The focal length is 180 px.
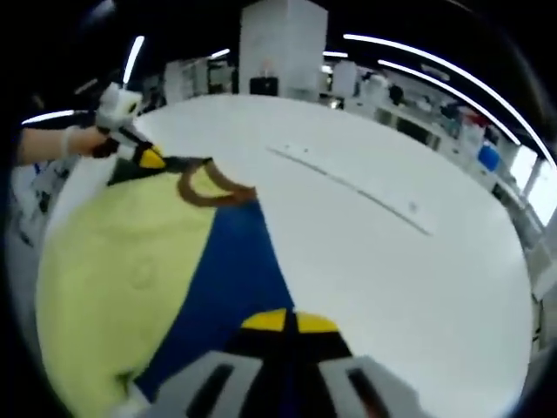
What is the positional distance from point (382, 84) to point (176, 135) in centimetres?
423.4

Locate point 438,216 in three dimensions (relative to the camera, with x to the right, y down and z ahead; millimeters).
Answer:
(242, -13, 217)

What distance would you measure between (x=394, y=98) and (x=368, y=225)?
17.947ft

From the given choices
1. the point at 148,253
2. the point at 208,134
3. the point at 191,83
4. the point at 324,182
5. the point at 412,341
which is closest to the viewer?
the point at 412,341

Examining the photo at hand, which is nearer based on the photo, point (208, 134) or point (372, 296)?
point (372, 296)

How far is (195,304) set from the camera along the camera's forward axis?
0.115 m

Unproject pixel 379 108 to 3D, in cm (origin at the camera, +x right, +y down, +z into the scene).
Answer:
(107.2, -133.5, 158.7)

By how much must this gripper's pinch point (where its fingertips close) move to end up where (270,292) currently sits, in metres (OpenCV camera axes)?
(-0.024, -0.004, 0.003)

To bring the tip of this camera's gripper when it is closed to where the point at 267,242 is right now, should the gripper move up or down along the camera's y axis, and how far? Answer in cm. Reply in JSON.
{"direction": "up", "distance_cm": 3.9}

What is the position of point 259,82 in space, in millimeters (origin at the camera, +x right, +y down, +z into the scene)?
(-368, -1937, 1913)

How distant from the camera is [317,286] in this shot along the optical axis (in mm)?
139

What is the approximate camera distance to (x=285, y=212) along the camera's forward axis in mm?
197

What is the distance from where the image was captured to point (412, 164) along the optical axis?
1.155 ft

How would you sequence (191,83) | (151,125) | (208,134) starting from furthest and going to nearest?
1. (191,83)
2. (151,125)
3. (208,134)

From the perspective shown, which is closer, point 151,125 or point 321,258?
point 321,258

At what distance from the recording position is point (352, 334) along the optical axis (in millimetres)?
110

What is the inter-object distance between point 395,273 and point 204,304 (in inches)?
6.66

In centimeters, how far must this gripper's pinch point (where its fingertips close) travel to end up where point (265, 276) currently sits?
3.3

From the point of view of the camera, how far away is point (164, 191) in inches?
8.16

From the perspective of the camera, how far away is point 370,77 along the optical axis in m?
2.525

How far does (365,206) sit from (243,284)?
0.170 m

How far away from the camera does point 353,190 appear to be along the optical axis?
0.238 metres

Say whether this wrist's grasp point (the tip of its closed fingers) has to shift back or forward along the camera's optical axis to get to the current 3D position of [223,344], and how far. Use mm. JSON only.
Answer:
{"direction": "back", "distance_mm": 33}

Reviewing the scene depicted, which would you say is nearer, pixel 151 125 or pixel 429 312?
pixel 429 312

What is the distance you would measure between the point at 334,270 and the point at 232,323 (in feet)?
0.305

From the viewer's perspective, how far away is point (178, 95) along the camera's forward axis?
3676mm

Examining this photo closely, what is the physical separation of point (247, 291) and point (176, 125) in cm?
63.2
